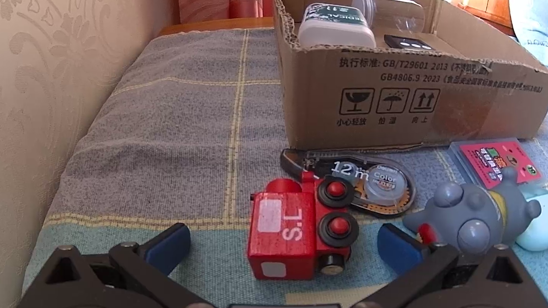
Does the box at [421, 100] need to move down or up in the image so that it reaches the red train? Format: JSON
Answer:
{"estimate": "down"}
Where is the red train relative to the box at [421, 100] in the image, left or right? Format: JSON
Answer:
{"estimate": "left"}
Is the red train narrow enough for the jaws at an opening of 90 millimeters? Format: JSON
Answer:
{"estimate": true}
